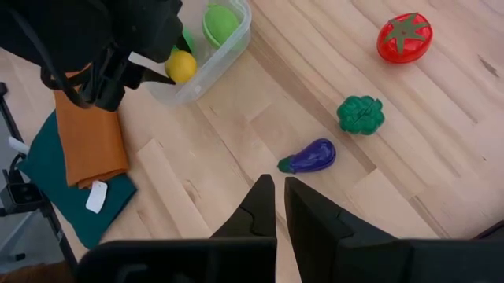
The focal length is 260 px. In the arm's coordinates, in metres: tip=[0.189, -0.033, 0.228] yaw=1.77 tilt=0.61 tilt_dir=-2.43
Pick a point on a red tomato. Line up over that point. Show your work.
Red tomato: at (405, 36)
Spot straight below the gripper: (318, 187)
Gap right in the picture: about 0.103 m
Gap up in the picture: about 0.163 m
Picture right, in the arm's axes = (cos(yaw), sin(yaw)) = (cos(1.77), sin(1.77)) = (-0.198, 0.980)
Picture up, in the arm's axes = (-sin(yaw), cos(yaw)) = (-0.980, -0.198)
Move = gap right * picture right + gap up * picture up = 0.103 * (-0.198, 0.980) + 0.163 * (-0.980, -0.198) = (-0.180, 0.069) m
New position = tip + move = (0.189, -0.033) + (-0.180, 0.069) = (0.009, 0.036) m
Distance to move = sqrt((-0.180)^2 + 0.069^2) = 0.193 m
Already lined up (within 0.02 m)? 0.193 >= 0.02, so no
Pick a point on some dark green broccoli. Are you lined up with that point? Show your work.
Dark green broccoli: at (361, 115)
Spot straight below the gripper: (318, 187)
Gap right in the picture: about 0.053 m
Gap up in the picture: about 0.077 m
Picture right, in the arm's axes = (cos(yaw), sin(yaw)) = (cos(1.77), sin(1.77)) = (-0.198, 0.980)
Picture up, in the arm's axes = (-sin(yaw), cos(yaw)) = (-0.980, -0.198)
Move = gap right * picture right + gap up * picture up = 0.053 * (-0.198, 0.980) + 0.077 * (-0.980, -0.198) = (-0.086, 0.037) m
New position = tip + move = (0.189, -0.033) + (-0.086, 0.037) = (0.103, 0.004) m
Distance to move = sqrt((-0.086)^2 + 0.037^2) = 0.094 m
Lined up (within 0.02 m)? 0.094 >= 0.02, so no
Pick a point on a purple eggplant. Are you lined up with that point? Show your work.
Purple eggplant: at (309, 156)
Spot straight below the gripper: (318, 187)
Gap right in the picture: about -0.007 m
Gap up in the picture: about 0.037 m
Picture right, in the arm's axes = (cos(yaw), sin(yaw)) = (cos(1.77), sin(1.77)) = (-0.198, 0.980)
Picture up, in the arm's axes = (-sin(yaw), cos(yaw)) = (-0.980, -0.198)
Move = gap right * picture right + gap up * picture up = -0.007 * (-0.198, 0.980) + 0.037 * (-0.980, -0.198) = (-0.035, -0.014) m
New position = tip + move = (0.189, -0.033) + (-0.035, -0.014) = (0.154, -0.047) m
Distance to move = sqrt((-0.035)^2 + (-0.014)^2) = 0.038 m
Lined up (within 0.02 m)? 0.038 >= 0.02, so no
